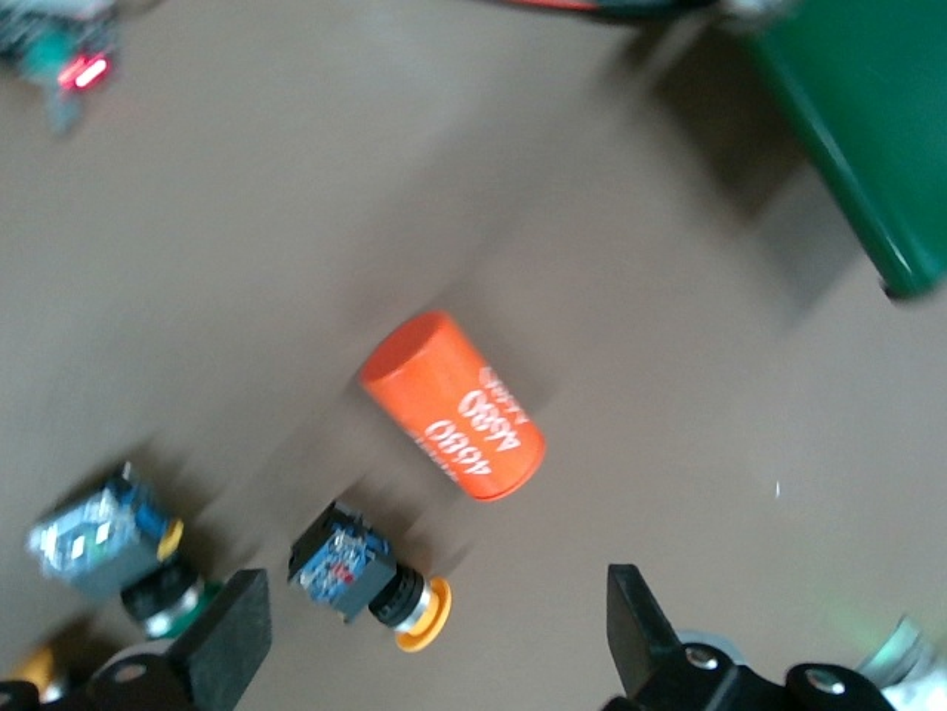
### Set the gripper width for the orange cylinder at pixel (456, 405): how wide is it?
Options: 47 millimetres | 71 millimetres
47 millimetres

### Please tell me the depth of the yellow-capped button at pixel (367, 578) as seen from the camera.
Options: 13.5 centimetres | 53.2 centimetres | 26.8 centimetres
26.8 centimetres

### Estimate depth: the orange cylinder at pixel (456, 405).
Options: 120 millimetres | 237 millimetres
237 millimetres

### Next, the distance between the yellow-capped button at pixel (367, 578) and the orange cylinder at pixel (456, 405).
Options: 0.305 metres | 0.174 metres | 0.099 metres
0.099 metres

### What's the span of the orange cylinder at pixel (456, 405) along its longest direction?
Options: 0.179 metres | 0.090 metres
0.090 metres

